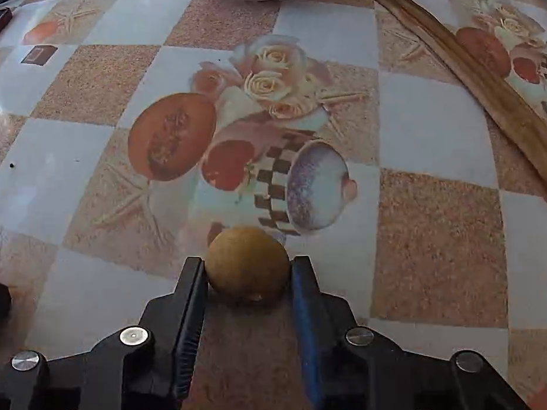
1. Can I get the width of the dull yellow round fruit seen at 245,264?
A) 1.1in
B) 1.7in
A
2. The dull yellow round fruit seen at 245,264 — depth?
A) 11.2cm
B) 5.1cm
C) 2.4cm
A
